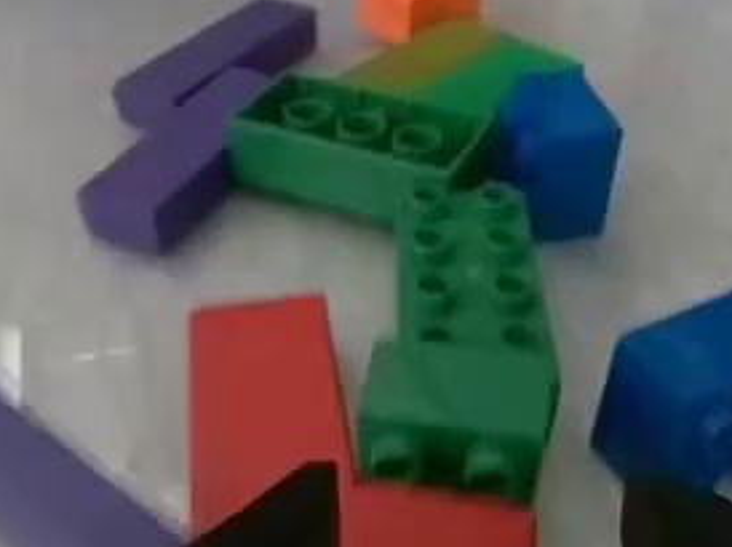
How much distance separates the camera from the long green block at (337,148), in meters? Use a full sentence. The distance from the camera to the long green block at (337,148) is 0.220 meters.
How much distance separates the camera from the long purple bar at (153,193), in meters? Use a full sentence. The distance from the camera to the long purple bar at (153,193) is 0.221 meters.
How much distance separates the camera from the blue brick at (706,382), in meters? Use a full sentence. The distance from the camera to the blue brick at (706,382) is 0.152 meters.
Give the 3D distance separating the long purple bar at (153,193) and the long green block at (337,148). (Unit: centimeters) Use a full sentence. A straight line from the long purple bar at (153,193) to the long green block at (337,148) would be 4.9 centimeters long.
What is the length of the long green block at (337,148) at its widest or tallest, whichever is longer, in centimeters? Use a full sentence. Based on the photo, the length of the long green block at (337,148) is estimated at 6.8 centimeters.
